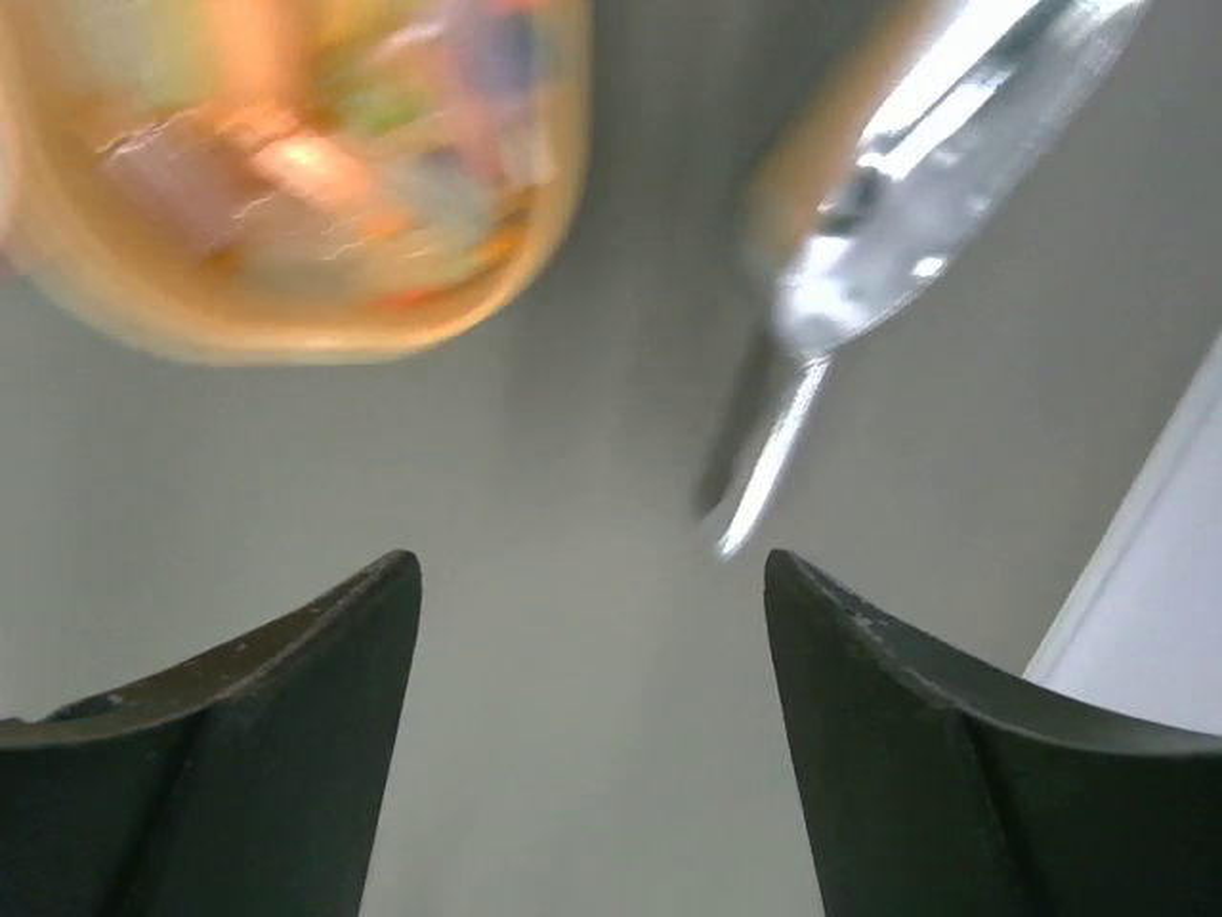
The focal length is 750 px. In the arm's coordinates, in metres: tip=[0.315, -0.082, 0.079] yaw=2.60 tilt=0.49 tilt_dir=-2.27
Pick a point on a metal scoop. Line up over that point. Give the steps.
Metal scoop: at (940, 113)
Where the gripper would land: (575, 447)
Error right in the image ≈ 0.088 m
Error up in the image ≈ 0.086 m
Image right, in the arm's axes = (cos(yaw), sin(yaw)) = (cos(2.60), sin(2.60)) = (-0.857, 0.516)
Image up, in the arm's axes = (-sin(yaw), cos(yaw)) = (-0.516, -0.857)
Move = error right × image right + error up × image up = 0.088 × (-0.857, 0.516) + 0.086 × (-0.516, -0.857) = (-0.120, -0.028) m
New position = tip + move = (0.315, -0.082) + (-0.120, -0.028) = (0.195, -0.110) m
Distance to move = √((-0.120)² + (-0.028)²) = 0.123 m
Already lined up (within 0.02 m)? 0.123 ≥ 0.02, so no
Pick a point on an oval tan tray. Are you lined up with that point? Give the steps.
Oval tan tray: at (107, 268)
Where the gripper would land: (575, 447)
Error right in the image ≈ -0.094 m
Error up in the image ≈ 0.055 m
Image right, in the arm's axes = (cos(yaw), sin(yaw)) = (cos(2.60), sin(2.60)) = (-0.857, 0.516)
Image up, in the arm's axes = (-sin(yaw), cos(yaw)) = (-0.516, -0.857)
Move = error right × image right + error up × image up = -0.094 × (-0.857, 0.516) + 0.055 × (-0.516, -0.857) = (0.052, -0.096) m
New position = tip + move = (0.315, -0.082) + (0.052, -0.096) = (0.367, -0.178) m
Distance to move = √(0.052² + (-0.096)²) = 0.109 m
Lined up (within 0.02 m)? 0.109 ≥ 0.02, so no
